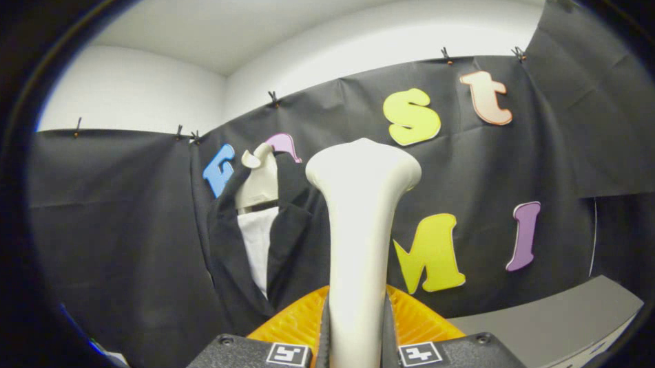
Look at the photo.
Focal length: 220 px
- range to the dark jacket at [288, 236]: 35 cm
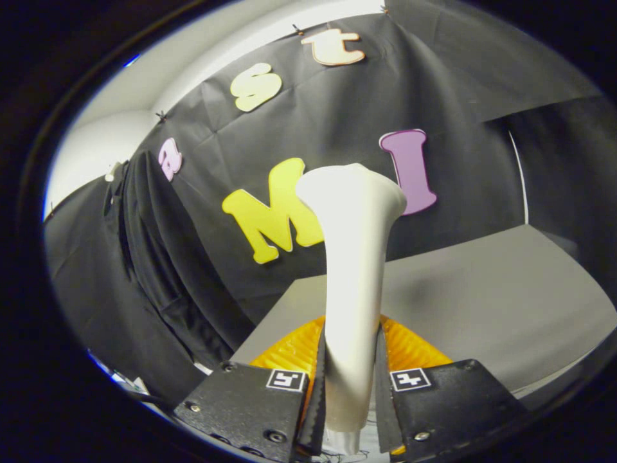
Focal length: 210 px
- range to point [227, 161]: 68 cm
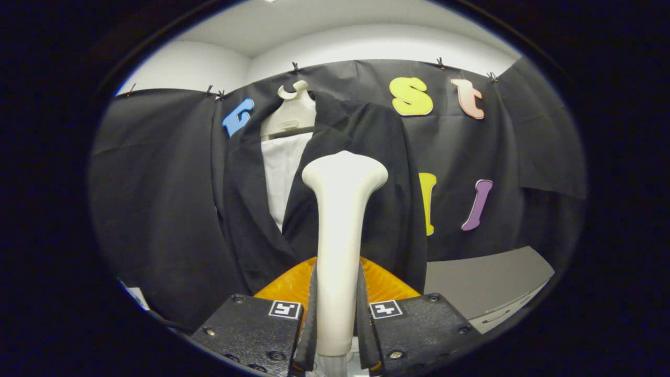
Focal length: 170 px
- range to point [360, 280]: 10 cm
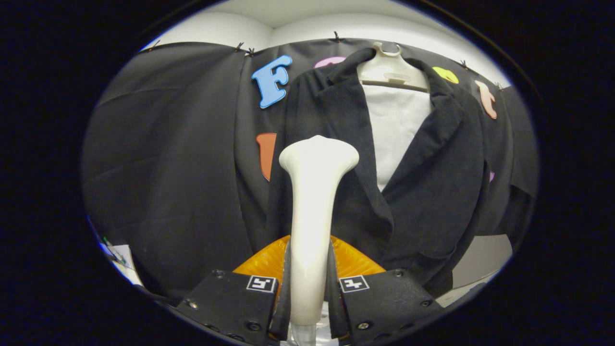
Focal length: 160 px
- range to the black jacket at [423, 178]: 19 cm
